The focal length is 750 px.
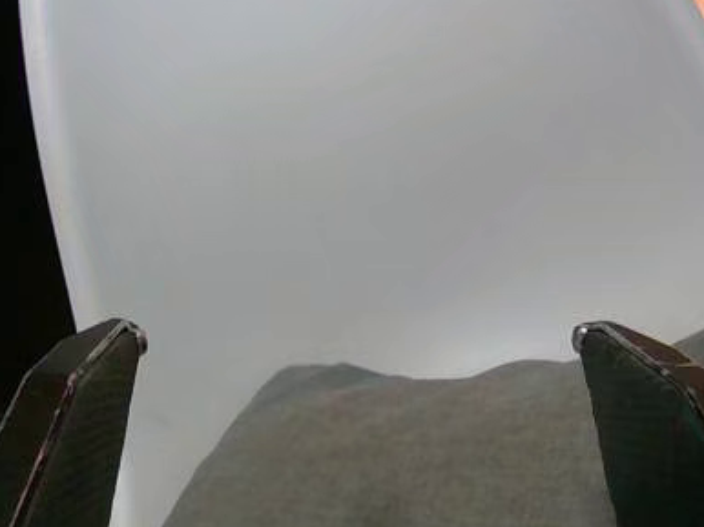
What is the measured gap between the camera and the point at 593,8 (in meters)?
0.361

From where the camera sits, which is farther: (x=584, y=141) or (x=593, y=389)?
(x=584, y=141)

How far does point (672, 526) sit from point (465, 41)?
0.302m

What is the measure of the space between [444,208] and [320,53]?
0.097m

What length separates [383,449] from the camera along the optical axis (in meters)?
0.240

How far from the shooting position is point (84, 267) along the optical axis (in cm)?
35.4

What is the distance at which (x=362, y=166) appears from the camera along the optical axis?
363 millimetres

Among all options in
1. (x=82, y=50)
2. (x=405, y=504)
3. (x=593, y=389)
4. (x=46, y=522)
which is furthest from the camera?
(x=82, y=50)

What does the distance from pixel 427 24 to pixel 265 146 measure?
9.8 centimetres

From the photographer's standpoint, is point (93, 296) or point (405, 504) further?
point (93, 296)

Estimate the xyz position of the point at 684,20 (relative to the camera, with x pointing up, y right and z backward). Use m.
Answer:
(0.120, 0.164, -0.369)

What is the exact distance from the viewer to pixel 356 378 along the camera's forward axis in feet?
1.228

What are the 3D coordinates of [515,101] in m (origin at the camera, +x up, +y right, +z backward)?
(0.080, 0.079, -0.365)

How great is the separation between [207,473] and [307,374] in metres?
0.115

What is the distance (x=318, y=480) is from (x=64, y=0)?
24.9 cm

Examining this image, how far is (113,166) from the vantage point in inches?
13.84

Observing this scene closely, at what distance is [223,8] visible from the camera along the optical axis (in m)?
0.345

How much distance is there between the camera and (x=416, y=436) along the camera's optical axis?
9.58 inches

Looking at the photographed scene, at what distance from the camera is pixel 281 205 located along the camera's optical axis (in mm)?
363

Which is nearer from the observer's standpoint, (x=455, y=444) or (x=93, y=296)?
(x=455, y=444)

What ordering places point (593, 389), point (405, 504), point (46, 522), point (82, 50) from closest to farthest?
1. point (46, 522)
2. point (593, 389)
3. point (405, 504)
4. point (82, 50)

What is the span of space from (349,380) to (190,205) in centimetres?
11.8

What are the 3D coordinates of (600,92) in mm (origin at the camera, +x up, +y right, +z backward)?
(85, 123, -370)
